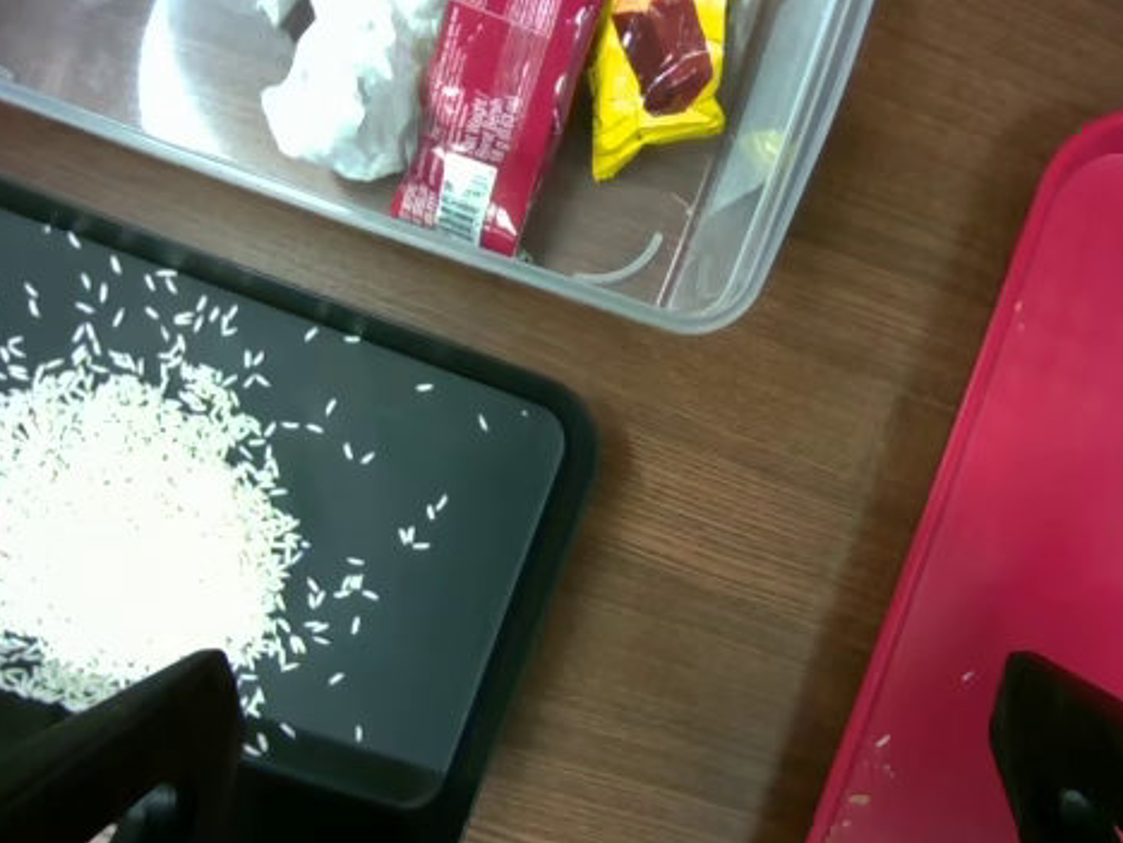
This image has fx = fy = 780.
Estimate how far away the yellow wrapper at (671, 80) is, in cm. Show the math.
Real size ~ 4.5 cm
Edge pixels: (591, 80), (718, 80)
Apparent size = 718 - 591 = 127 px
Depth = focal length * real size / apparent size = 780 * 4.5 / 127 = 27.6 cm
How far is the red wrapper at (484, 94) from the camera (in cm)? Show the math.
Real size ~ 4.7 cm
Edge pixels: (427, 75), (563, 120)
Apparent size = sqrt((563 - 427)**2 + (120 - 75)**2) = 143 px
Depth = focal length * real size / apparent size = 780 * 4.7 / 143 = 25.6 cm
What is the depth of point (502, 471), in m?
0.296
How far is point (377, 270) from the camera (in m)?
0.293
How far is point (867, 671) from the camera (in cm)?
31.8
